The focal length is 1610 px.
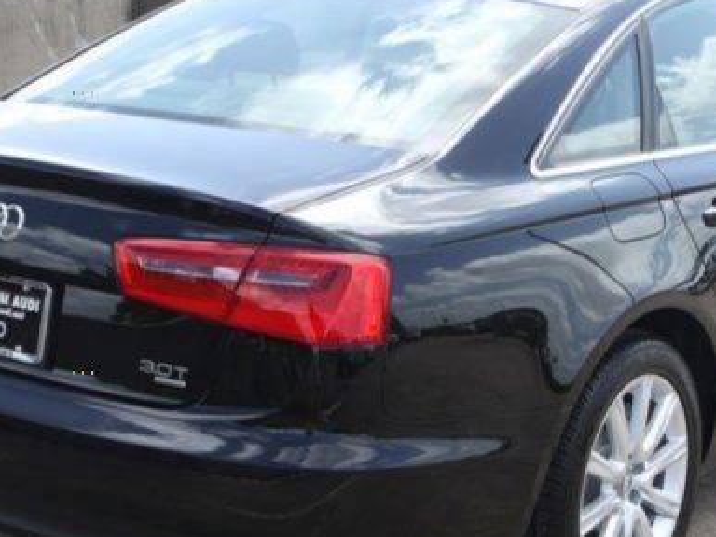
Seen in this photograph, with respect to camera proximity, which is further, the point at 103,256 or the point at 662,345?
the point at 662,345

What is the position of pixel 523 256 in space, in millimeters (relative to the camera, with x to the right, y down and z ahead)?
(364, -27, 3540)

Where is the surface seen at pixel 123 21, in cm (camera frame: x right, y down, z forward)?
(-194, -205, 1354)

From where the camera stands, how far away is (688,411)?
4.09 meters

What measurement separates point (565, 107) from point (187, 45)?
110 cm

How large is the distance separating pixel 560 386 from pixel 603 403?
191 mm

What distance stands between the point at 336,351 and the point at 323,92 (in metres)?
0.98

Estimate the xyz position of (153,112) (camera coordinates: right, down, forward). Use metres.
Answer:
(-0.50, -0.38, 3.97)

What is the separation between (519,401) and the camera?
349 cm

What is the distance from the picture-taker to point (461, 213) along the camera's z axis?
137 inches

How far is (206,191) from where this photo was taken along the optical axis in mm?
3306

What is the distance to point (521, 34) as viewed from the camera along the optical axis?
4085 millimetres

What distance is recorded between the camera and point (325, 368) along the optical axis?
10.4 feet

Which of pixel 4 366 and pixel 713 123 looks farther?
pixel 713 123

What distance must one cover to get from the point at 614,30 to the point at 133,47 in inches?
52.3

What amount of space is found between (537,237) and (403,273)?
444 mm

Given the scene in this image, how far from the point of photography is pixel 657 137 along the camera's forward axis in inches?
165

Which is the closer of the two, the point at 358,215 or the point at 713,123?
the point at 358,215

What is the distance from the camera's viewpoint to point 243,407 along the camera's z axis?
3.22 metres

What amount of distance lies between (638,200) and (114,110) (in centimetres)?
131

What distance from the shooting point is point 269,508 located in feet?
10.5
